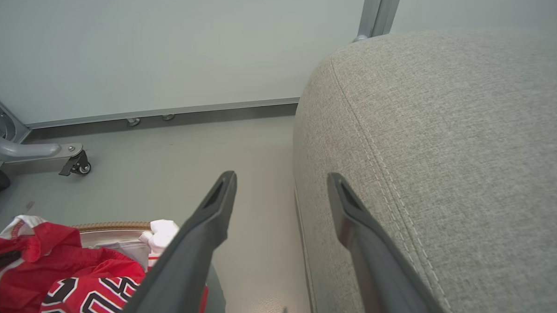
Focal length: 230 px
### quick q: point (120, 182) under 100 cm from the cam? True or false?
true

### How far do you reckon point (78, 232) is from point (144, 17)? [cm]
distance from point (78, 232) to point (144, 17) is roughly 43.7 cm

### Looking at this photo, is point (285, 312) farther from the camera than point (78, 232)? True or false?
true

